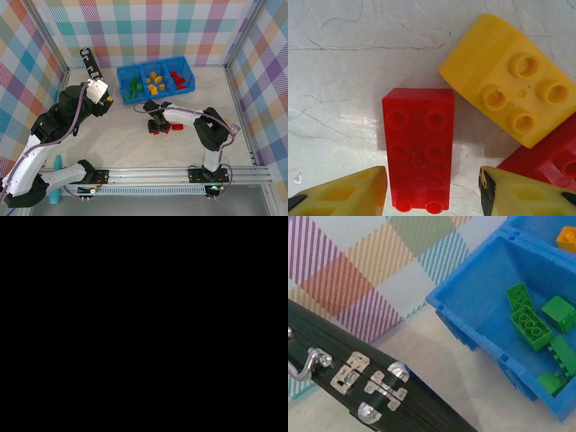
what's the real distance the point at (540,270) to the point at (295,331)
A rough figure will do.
roughly 13 inches
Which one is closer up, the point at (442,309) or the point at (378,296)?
the point at (442,309)
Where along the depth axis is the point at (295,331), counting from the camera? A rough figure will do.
roughly 19 inches
